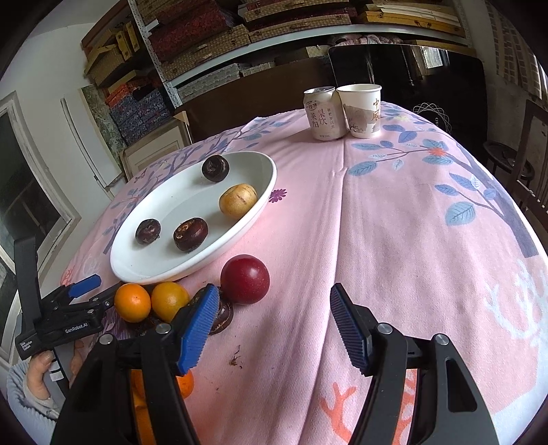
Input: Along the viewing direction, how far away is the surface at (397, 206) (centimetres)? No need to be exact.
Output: approx. 18 centimetres
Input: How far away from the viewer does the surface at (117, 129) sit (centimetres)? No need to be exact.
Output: approx. 116 centimetres
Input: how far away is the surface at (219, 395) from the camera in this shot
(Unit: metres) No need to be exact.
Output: approx. 0.11 metres
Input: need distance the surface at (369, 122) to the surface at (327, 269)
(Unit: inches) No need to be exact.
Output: approx. 10 inches
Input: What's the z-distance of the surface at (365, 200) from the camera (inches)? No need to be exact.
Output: approx. 8 inches
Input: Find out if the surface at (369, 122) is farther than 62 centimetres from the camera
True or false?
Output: false
